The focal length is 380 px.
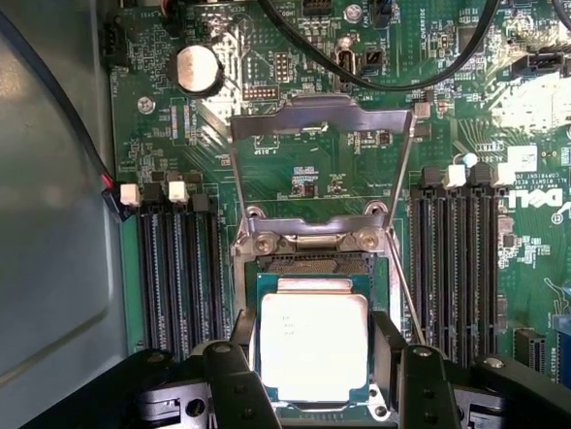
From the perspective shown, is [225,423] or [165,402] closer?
[225,423]

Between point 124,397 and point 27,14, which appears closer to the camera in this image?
point 124,397

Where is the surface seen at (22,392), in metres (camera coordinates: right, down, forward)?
(-0.079, 0.054, 0.113)

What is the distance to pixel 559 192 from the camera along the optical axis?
0.171 m

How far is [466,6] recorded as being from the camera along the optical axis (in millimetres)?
168

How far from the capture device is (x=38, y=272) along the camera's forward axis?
0.123m

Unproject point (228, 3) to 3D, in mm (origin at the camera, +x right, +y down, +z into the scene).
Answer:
(-25, -94, 169)

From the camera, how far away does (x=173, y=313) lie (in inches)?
6.80

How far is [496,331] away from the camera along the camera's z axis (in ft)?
0.571

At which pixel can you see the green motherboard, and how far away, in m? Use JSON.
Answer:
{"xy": [295, 180], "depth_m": 0.174}

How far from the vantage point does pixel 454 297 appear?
0.569ft

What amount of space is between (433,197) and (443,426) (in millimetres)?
105

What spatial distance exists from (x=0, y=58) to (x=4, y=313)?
74 millimetres

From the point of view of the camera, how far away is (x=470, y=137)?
171 mm

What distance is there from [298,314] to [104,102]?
126 mm

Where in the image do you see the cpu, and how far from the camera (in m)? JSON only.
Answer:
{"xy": [313, 349], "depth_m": 0.135}

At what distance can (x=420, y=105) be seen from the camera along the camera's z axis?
0.168 metres

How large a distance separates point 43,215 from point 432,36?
0.564 feet

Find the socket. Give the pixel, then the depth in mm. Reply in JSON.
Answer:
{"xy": [308, 241], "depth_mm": 168}

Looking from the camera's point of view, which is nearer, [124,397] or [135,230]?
[124,397]
